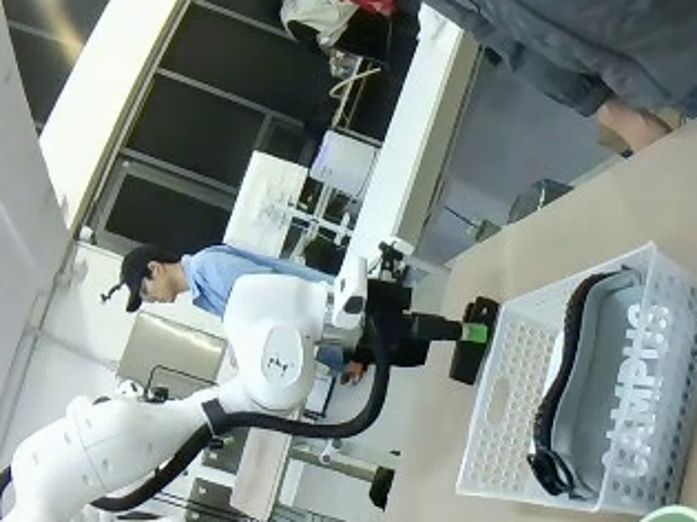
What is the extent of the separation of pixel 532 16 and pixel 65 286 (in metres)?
5.617

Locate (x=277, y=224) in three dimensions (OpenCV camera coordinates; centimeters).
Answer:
(-43.2, -22.5, 488.2)

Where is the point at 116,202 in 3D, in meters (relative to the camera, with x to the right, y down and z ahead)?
(-1.734, -0.461, 5.873)

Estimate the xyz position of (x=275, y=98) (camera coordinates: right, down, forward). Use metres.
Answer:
(-0.554, -1.205, 5.907)

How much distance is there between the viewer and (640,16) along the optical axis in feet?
2.265

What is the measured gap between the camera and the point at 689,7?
672 millimetres

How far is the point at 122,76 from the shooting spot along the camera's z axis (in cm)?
562.9

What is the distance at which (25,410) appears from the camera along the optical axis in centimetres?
585.2

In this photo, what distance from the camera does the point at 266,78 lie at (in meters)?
5.904

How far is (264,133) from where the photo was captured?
591.3cm

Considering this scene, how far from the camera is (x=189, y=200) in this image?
5.903 m

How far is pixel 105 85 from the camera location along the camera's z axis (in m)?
5.620

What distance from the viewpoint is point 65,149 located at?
5.613 metres
